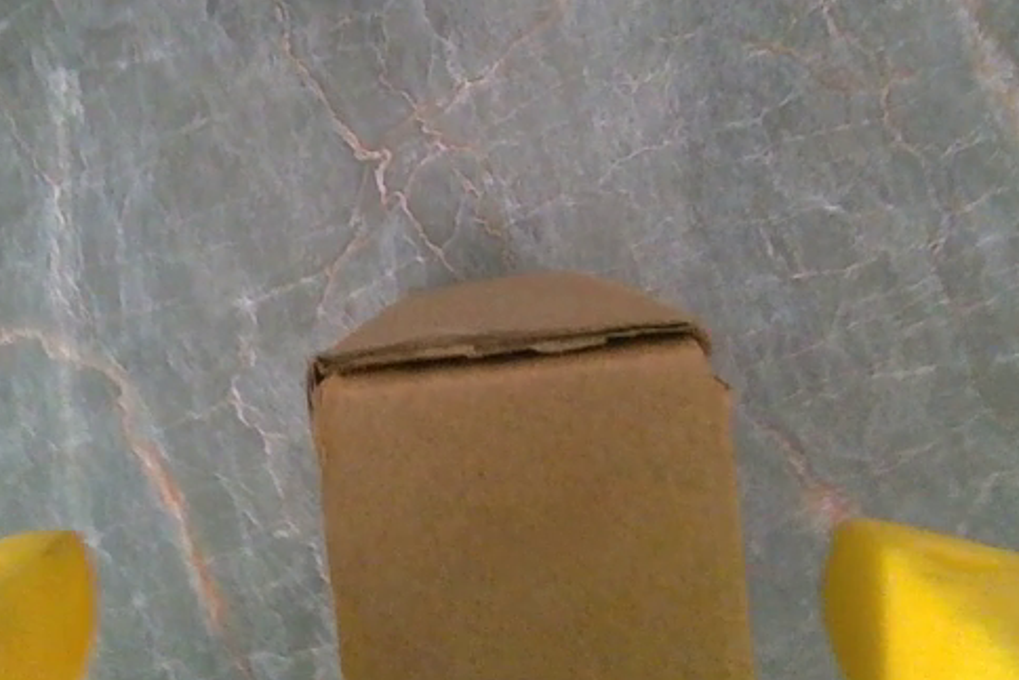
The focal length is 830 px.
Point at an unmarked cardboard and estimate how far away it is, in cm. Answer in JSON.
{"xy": [533, 523], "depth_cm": 7.9}
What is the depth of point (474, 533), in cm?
7.9
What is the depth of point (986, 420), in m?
0.21
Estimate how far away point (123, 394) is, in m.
0.23
